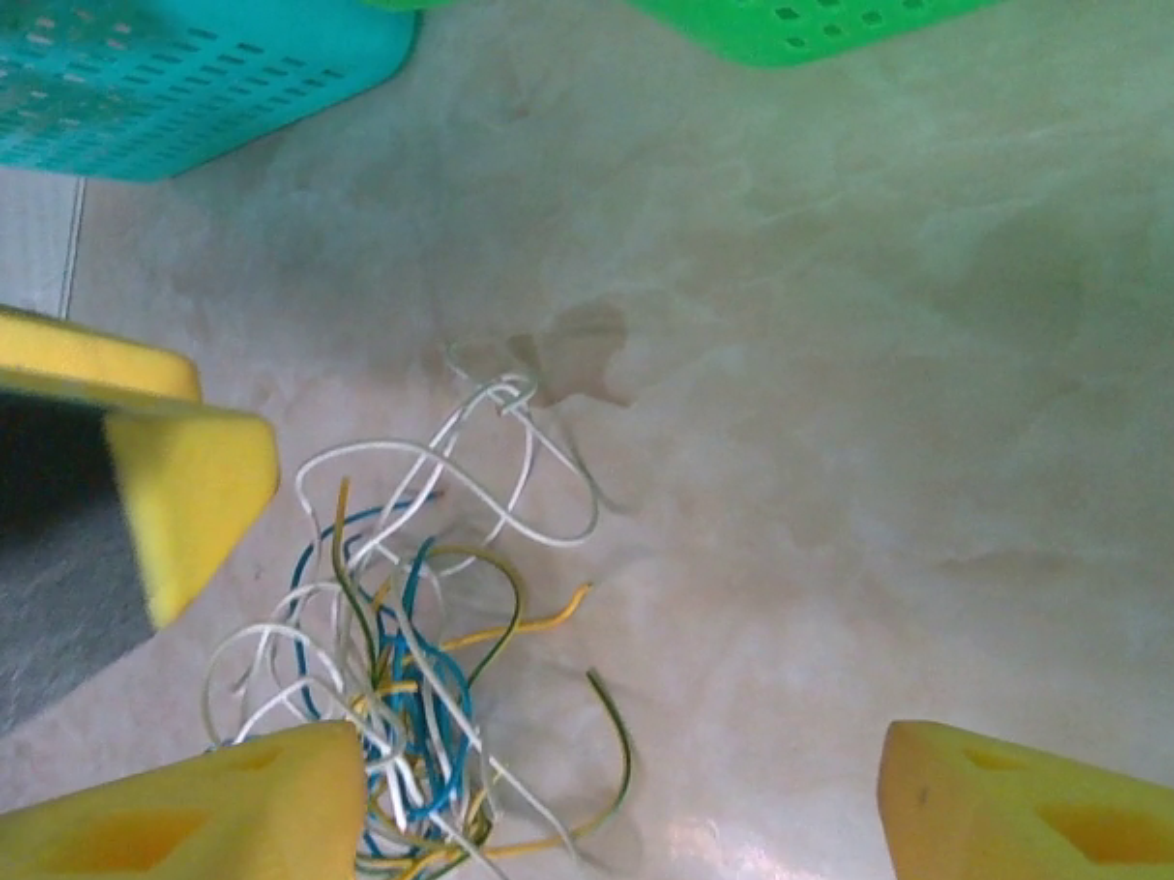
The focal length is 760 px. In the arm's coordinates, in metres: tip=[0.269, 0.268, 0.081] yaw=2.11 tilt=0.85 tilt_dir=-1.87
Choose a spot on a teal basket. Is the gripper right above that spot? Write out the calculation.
Teal basket: at (118, 88)
Spot straight below the gripper: (837, 692)
Offset right in the picture ≈ -0.194 m
Offset up in the picture ≈ 0.174 m
Picture right, in the arm's axes = (cos(yaw), sin(yaw)) = (cos(2.11), sin(2.11)) = (-0.513, 0.858)
Picture up, in the arm's axes = (-sin(yaw), cos(yaw)) = (-0.858, -0.513)
Move = offset right × picture right + offset up × picture up = -0.194 × (-0.513, 0.858) + 0.174 × (-0.858, -0.513) = (-0.050, -0.256) m
Target = tip + move = (0.269, 0.268) + (-0.050, -0.256) = (0.219, 0.012) m
Length of the move = √((-0.050)² + (-0.256)²) = 0.261 m
Lined up (within 0.02 m)? 0.261 ≥ 0.02, so no
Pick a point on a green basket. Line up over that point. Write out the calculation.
Green basket: at (745, 29)
Spot straight below the gripper: (837, 692)
Offset right in the picture ≈ 0.000 m
Offset up in the picture ≈ 0.125 m
Picture right, in the arm's axes = (cos(yaw), sin(yaw)) = (cos(2.11), sin(2.11)) = (-0.513, 0.858)
Picture up, in the arm's axes = (-sin(yaw), cos(yaw)) = (-0.858, -0.513)
Move = offset right × picture right + offset up × picture up = 0.000 × (-0.513, 0.858) + 0.125 × (-0.858, -0.513) = (-0.107, -0.064) m
Target = tip + move = (0.269, 0.268) + (-0.107, -0.064) = (0.162, 0.204) m
Length of the move = √((-0.107)² + (-0.064)²) = 0.125 m
Lined up to begin with (within 0.02 m)? 0.125 ≥ 0.02, so no
